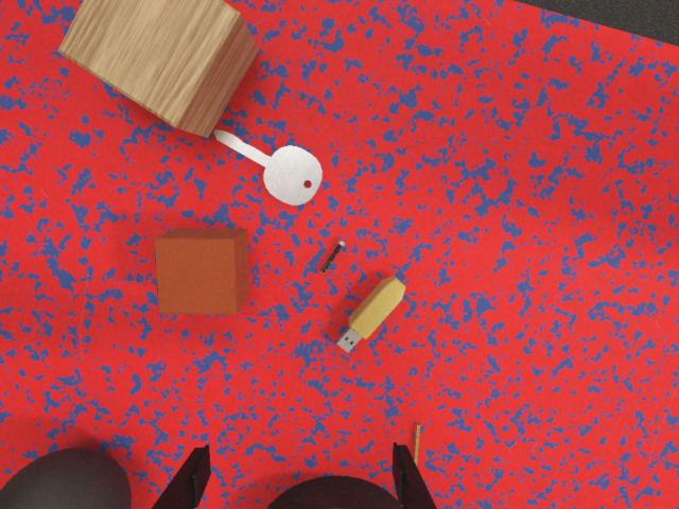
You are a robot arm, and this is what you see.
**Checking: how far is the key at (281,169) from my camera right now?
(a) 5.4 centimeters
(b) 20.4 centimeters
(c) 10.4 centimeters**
b

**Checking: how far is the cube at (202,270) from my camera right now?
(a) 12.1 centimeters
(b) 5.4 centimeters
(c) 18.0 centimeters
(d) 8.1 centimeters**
c

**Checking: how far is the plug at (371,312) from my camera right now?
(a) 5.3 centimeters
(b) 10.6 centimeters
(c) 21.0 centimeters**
c

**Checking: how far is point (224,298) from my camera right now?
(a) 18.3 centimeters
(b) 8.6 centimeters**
a

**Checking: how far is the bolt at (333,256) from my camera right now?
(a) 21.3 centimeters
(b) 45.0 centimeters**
a

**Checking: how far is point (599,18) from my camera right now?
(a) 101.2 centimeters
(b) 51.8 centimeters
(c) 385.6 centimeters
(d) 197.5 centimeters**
a

